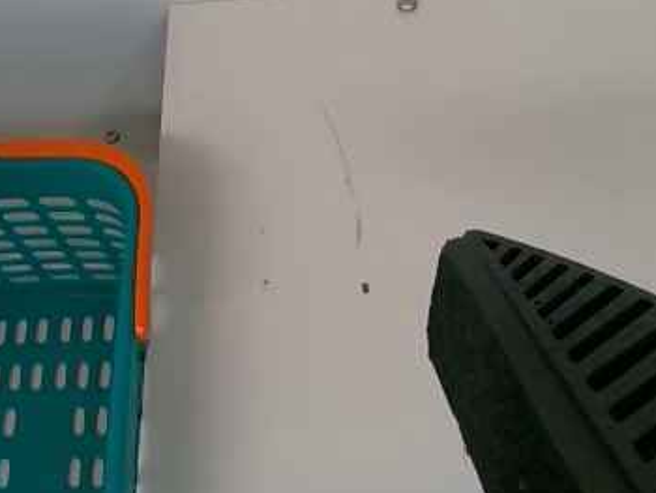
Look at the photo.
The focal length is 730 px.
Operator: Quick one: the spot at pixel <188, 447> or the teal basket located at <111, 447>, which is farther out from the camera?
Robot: the spot at pixel <188, 447>
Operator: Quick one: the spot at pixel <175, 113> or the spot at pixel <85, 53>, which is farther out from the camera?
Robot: the spot at pixel <85, 53>
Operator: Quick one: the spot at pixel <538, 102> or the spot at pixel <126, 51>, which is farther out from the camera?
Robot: the spot at pixel <126, 51>
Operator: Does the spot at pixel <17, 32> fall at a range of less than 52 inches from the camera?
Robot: yes
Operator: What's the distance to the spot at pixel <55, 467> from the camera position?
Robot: 20.9 inches
